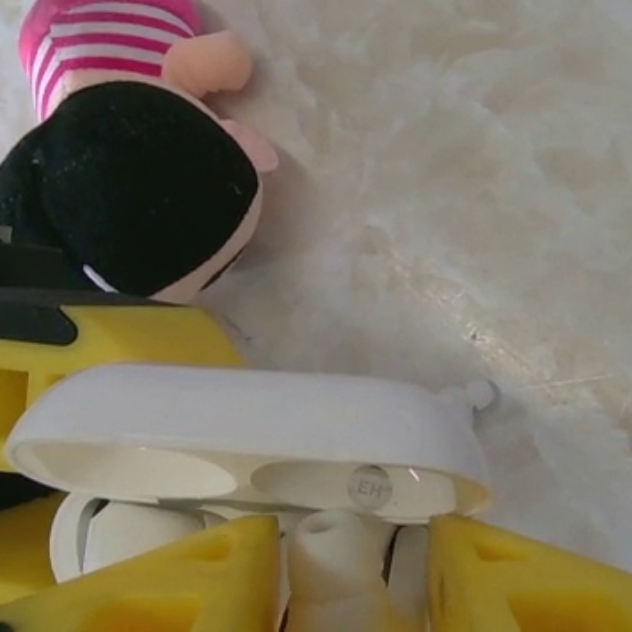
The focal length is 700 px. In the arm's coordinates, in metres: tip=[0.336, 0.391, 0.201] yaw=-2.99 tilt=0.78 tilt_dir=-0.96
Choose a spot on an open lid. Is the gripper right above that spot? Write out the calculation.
Open lid: at (247, 425)
Spot straight below the gripper: (354, 550)
Error right in the image: about -0.004 m
Error up in the image: about 0.016 m
Image right, in the arm's axes = (cos(yaw), sin(yaw)) = (cos(-2.99), sin(-2.99)) = (-0.989, -0.151)
Image up, in the arm's axes = (-sin(yaw), cos(yaw)) = (0.151, -0.989)
Move = error right * image right + error up * image up = -0.004 * (-0.989, -0.151) + 0.016 * (0.151, -0.989) = (0.006, -0.015) m
Goal = tip + move = (0.336, 0.391) + (0.006, -0.015) = (0.342, 0.376) m
Length of the move = sqrt(0.006^2 + (-0.015)^2) = 0.016 m
Lined up (within 0.02 m)? 0.016 < 0.02, so yes
